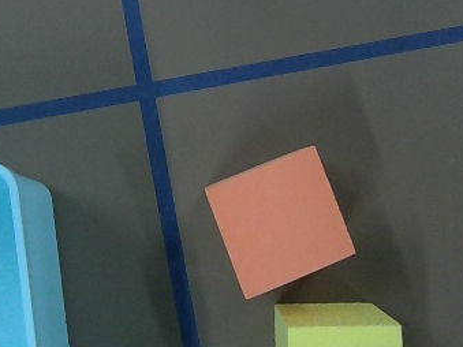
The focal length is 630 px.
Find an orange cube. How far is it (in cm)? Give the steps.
Location: (283, 227)
Endpoints: (258, 165), (301, 276)
Size in the image = √((301 - 258)² + (276 - 165)²) = 119 px
Actual size ≈ 6.2 cm
Depth = focal length · actual size / size in the image = 630 · 6.2 / 119 = 32.8 cm
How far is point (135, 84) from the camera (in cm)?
39.0
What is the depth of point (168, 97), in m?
0.391
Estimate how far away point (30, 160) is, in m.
0.383
